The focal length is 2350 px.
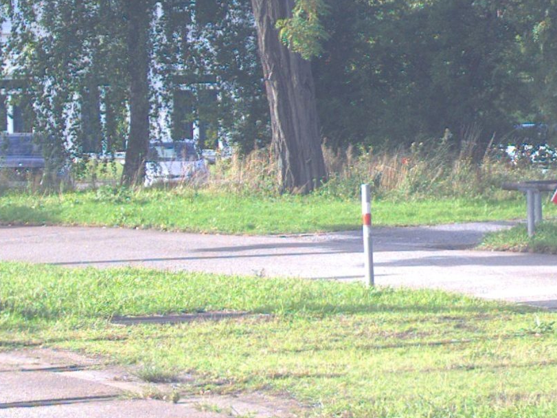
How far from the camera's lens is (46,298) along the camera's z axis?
63.2 ft

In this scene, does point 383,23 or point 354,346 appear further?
point 383,23

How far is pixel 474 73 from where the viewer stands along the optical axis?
139ft

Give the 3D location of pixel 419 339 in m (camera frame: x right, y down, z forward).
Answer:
(1.00, 0.92, 16.74)

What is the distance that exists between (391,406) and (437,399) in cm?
48

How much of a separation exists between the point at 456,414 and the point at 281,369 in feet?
9.20

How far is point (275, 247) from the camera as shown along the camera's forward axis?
86.4 feet

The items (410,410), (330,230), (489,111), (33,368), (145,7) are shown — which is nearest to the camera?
(410,410)

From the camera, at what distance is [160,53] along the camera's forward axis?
39.7m

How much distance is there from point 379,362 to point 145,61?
2552 centimetres

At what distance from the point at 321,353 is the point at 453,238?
39.8 ft

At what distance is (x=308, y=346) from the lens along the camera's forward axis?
16174 mm

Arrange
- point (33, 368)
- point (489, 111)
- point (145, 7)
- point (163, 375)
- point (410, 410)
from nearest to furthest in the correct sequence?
point (410, 410)
point (163, 375)
point (33, 368)
point (145, 7)
point (489, 111)

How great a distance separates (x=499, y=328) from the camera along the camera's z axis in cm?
1761

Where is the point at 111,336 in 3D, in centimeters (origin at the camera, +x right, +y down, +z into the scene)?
(-119, 90, 1688)

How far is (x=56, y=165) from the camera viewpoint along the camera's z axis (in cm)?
3759

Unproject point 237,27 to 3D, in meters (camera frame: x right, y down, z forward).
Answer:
(-0.73, -3.26, 42.48)

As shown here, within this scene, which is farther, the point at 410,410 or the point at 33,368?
the point at 33,368

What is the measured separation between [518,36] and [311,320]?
24673 millimetres

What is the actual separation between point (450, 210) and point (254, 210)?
2535 mm

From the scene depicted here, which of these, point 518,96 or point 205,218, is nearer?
point 205,218

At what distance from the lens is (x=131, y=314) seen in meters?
18.6

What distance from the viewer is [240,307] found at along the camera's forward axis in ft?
62.1
